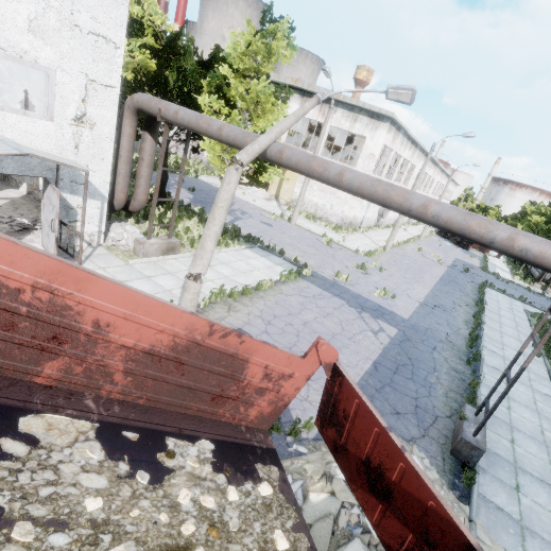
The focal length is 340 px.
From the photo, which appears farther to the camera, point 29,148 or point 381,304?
point 381,304

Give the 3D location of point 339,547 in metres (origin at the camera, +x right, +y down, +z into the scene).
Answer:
(0.92, 3.89, 4.59)

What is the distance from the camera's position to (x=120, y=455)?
338 cm

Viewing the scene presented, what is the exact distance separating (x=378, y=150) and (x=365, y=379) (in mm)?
24423

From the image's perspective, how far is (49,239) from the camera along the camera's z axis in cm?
1090

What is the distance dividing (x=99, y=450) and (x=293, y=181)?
106ft

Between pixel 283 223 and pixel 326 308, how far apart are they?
44.6ft

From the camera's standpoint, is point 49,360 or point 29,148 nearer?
point 49,360

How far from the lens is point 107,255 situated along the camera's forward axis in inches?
490

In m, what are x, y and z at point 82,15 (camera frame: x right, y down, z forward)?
(-5.13, -6.92, 9.82)

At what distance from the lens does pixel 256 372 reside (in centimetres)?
459

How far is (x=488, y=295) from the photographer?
84.5 feet

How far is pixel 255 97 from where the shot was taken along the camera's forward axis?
49.2 ft

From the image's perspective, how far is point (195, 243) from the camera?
15.5 m

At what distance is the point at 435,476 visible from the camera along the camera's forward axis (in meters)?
7.11

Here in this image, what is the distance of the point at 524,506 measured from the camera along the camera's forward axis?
707cm

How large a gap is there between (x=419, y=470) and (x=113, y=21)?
1319 cm

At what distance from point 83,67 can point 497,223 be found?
11682 millimetres

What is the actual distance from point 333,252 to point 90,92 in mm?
15976

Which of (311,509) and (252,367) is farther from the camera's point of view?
(311,509)

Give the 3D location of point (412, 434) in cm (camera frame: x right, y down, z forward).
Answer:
(350, 406, 824)

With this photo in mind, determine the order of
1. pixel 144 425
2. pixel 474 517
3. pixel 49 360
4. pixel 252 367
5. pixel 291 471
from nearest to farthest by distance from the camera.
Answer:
pixel 49 360 < pixel 144 425 < pixel 252 367 < pixel 291 471 < pixel 474 517

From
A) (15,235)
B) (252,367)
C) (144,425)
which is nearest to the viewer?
(144,425)
